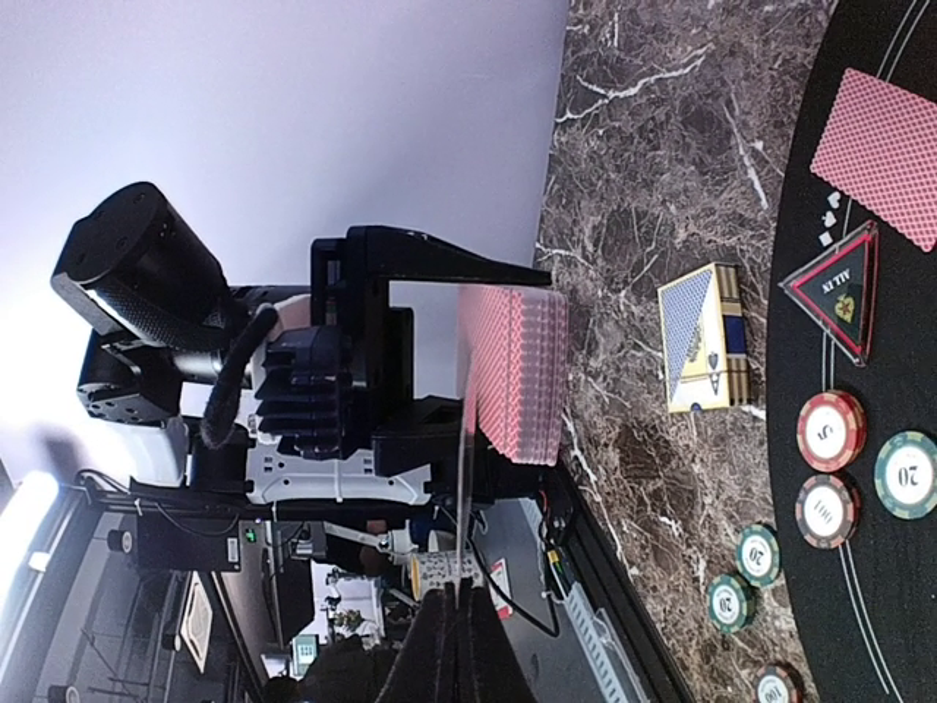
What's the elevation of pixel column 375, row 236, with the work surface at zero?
0.227 meters
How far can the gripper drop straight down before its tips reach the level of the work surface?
0.217 meters
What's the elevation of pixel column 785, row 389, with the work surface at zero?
0.000 meters
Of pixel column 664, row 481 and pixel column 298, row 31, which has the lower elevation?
pixel column 664, row 481
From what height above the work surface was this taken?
0.239 meters
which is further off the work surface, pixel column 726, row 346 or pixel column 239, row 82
pixel column 239, row 82
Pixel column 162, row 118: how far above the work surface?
0.488 meters
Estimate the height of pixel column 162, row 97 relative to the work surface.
0.489 meters
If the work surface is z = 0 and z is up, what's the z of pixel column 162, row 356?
0.341 meters
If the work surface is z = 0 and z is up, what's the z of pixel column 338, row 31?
0.267 meters
